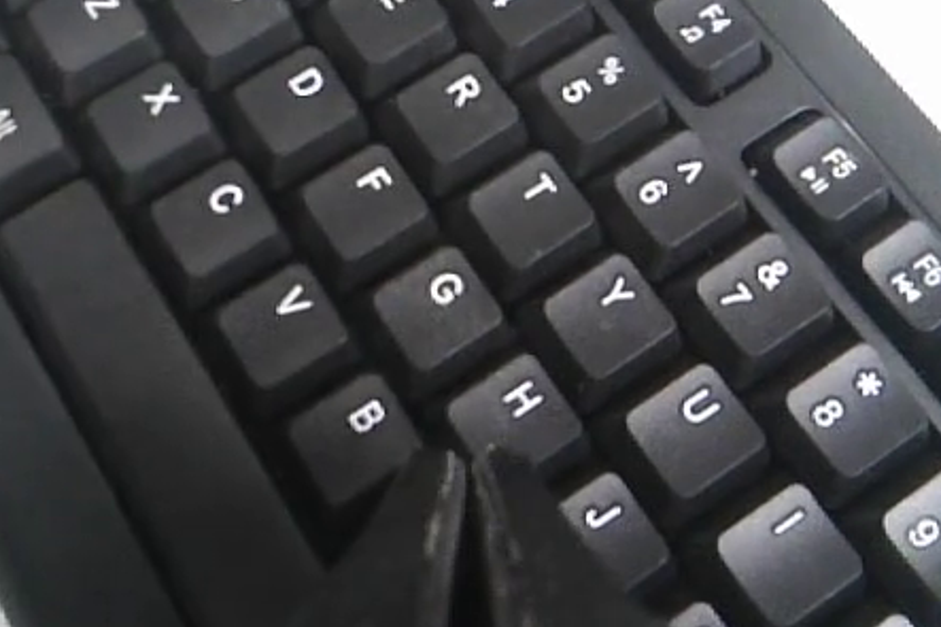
Depth aside, aligning with the keyboard located at [281, 154] needs a move of 2.6 cm left and 3.9 cm up.
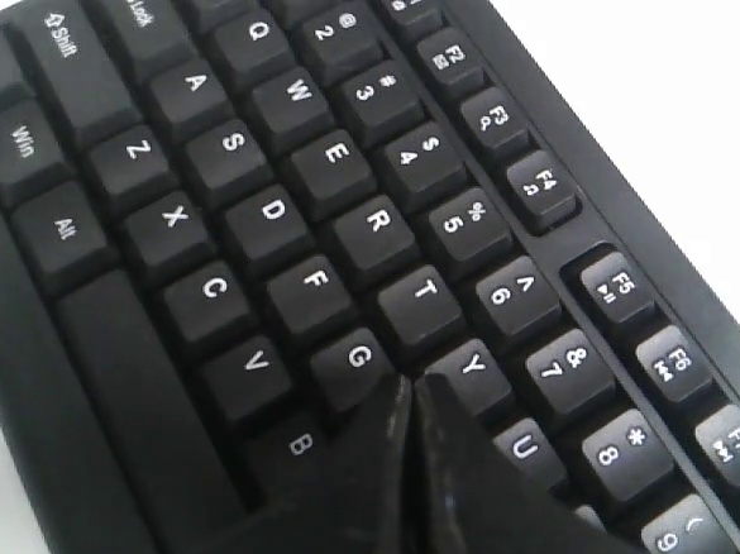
Depth aside, aligning with the keyboard located at [280, 203] needs a move of 2.8 cm left and 4.1 cm up.
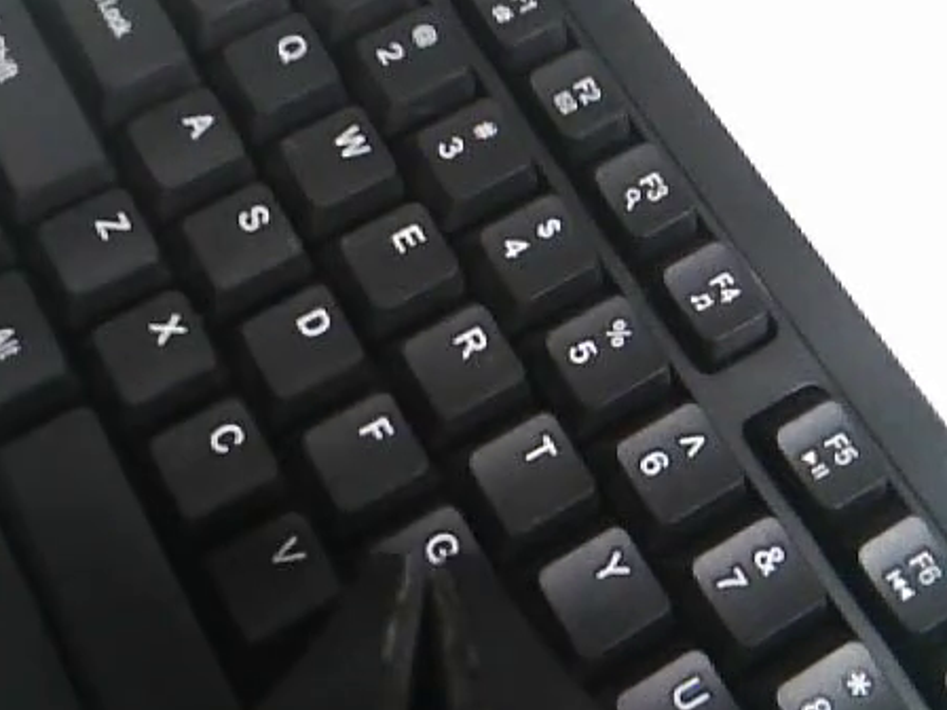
Depth aside, aligning with the keyboard located at [235, 260] needs a move of 2.7 cm left and 3.8 cm up.
